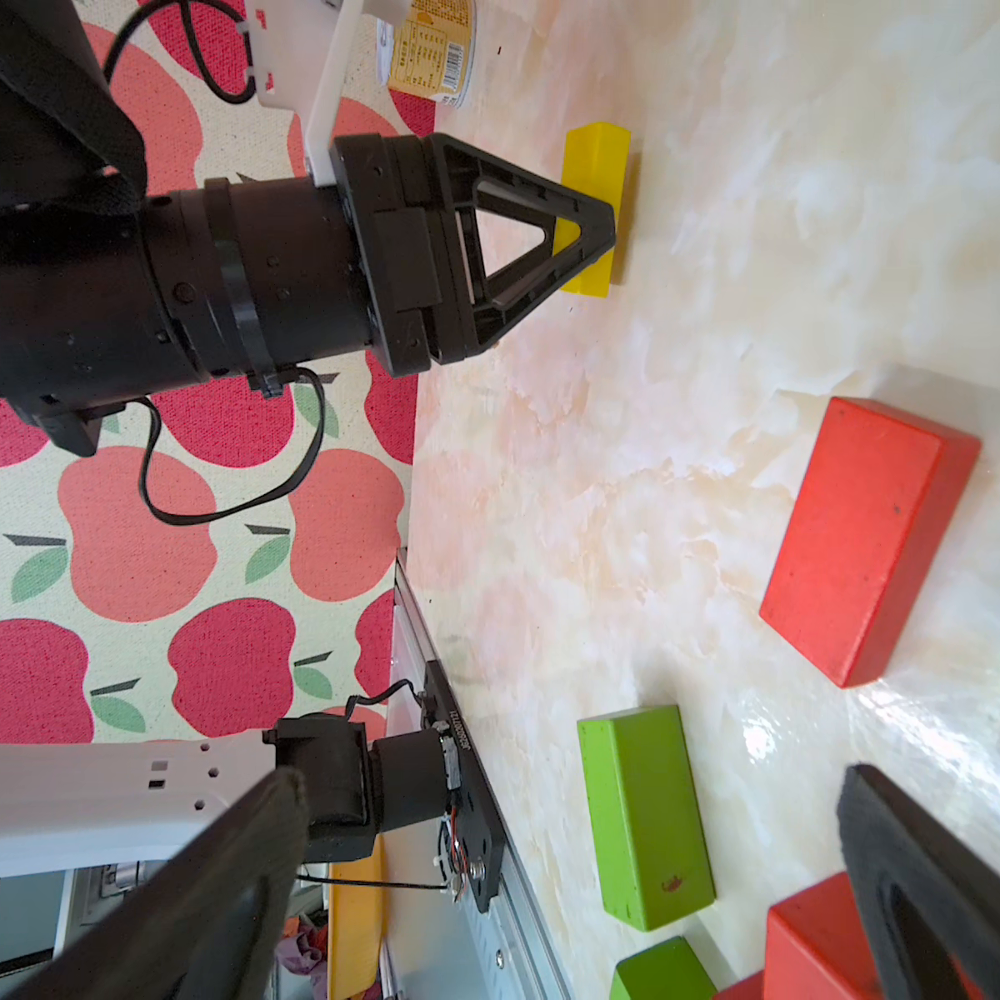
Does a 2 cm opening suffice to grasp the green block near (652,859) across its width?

No

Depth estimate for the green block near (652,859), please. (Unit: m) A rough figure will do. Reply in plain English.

From where the picture was taken, the green block near (652,859) is about 0.19 m away.

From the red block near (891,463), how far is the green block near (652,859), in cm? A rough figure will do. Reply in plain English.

Measured point to point, the red block near (891,463) and the green block near (652,859) are 14 cm apart.

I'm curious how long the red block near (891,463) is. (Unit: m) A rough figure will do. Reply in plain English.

Measured along its longest side, the red block near (891,463) is about 0.06 m.

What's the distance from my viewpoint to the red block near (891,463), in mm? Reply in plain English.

The estimated depth of the red block near (891,463) from the camera is 122 mm.

